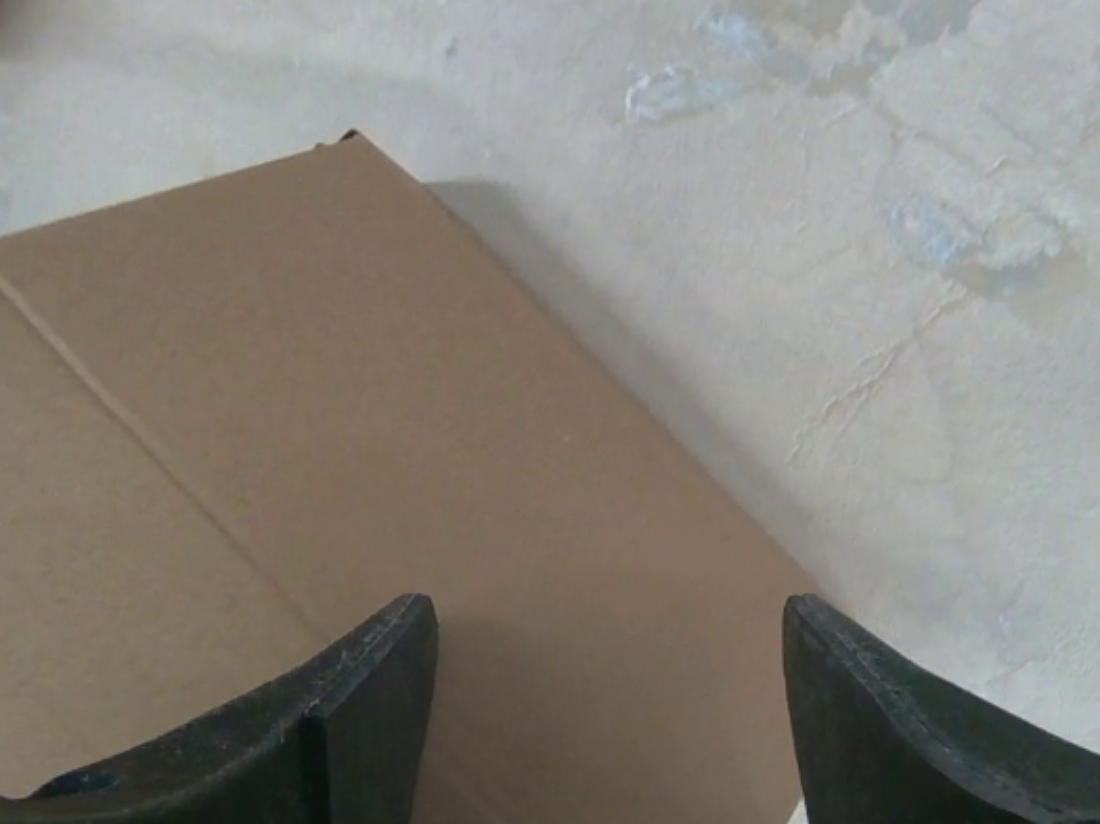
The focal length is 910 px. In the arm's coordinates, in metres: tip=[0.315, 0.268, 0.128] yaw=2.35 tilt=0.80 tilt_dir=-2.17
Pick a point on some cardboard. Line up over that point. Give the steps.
Cardboard: pixel (114, 439)
Where the gripper would land: (645, 568)
Offset right in the image ≈ -0.078 m
Offset up in the image ≈ 0.028 m
Image right, in the arm's axes = (cos(yaw), sin(yaw)) = (cos(2.35), sin(2.35)) = (-0.703, 0.711)
Image up, in the arm's axes = (-sin(yaw), cos(yaw)) = (-0.711, -0.703)
Move = offset right · image right + offset up · image up = -0.078 · (-0.703, 0.711) + 0.028 · (-0.711, -0.703) = (0.035, -0.075) m
New position = tip + move = (0.315, 0.268) + (0.035, -0.075) = (0.350, 0.193) m
Length of the move = √(0.035² + (-0.075)²) = 0.083 m
Lined up to begin with (within 0.02 m)? 0.083 ≥ 0.02, so no
